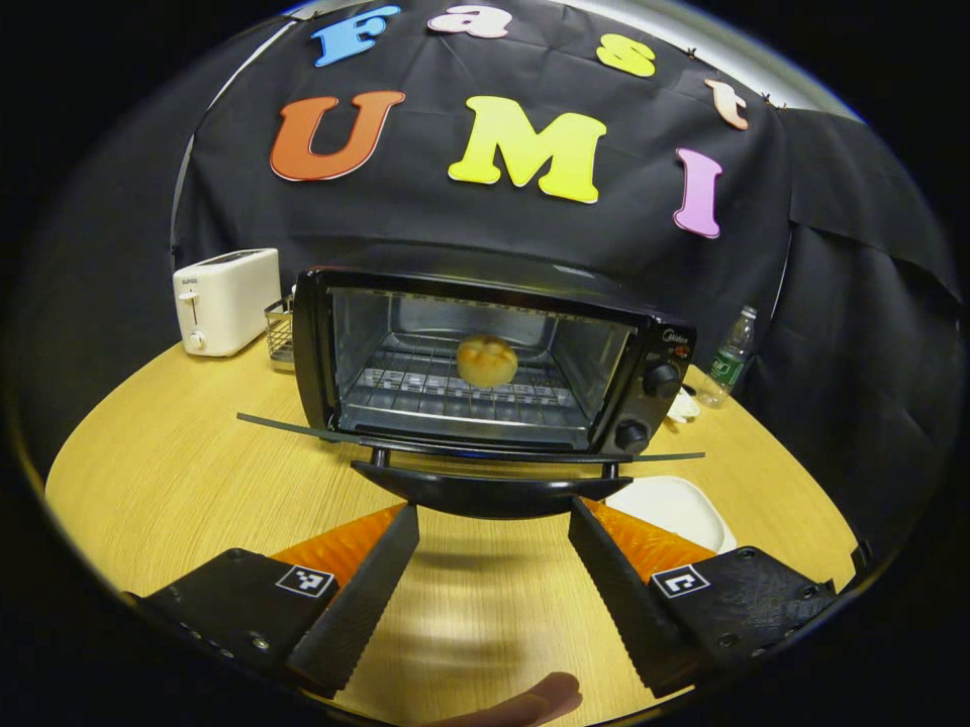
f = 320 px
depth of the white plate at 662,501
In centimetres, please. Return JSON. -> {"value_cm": 27.2}
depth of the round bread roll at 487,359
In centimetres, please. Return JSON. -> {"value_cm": 31.9}
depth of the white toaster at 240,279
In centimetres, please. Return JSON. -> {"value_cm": 34.1}
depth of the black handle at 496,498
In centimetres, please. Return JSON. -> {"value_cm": 13.0}
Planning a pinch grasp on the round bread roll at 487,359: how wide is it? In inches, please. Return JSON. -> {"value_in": 2.4}
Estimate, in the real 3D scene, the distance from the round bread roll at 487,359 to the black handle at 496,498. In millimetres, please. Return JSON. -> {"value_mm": 203}
